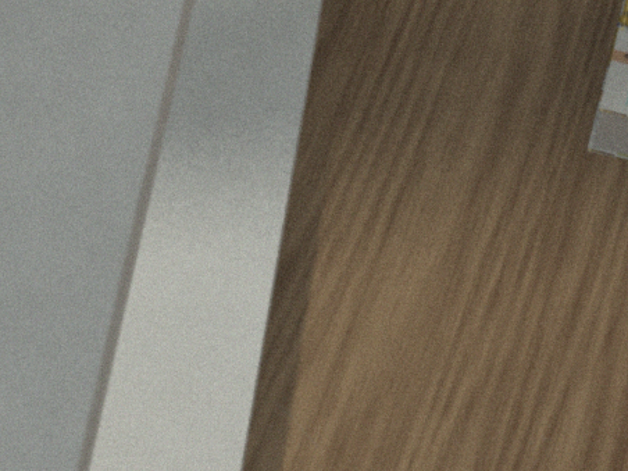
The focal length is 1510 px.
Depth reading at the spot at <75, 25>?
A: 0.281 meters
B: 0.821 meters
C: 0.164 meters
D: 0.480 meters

A

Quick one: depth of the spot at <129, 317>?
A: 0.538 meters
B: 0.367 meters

A

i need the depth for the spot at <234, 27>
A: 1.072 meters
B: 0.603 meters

B

